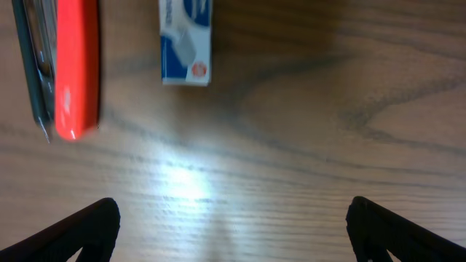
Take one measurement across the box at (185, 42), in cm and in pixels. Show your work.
Real span ≈ 3.0 cm
Opposite edges: (161, 42), (210, 42)
Span in pixels = 210 − 161 = 49 px
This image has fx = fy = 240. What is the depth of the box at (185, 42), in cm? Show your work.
Depth = focal length × real span ÷ span in pixels = 240 × 3.0 ÷ 49 = 14.7 cm
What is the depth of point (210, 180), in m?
0.174
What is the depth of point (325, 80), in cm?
16.3
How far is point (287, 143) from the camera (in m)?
0.171
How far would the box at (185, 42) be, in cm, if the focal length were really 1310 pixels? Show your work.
Depth = focal length × real span ÷ span in pixels = 1310 × 3.0 ÷ 49 = 80.2 cm
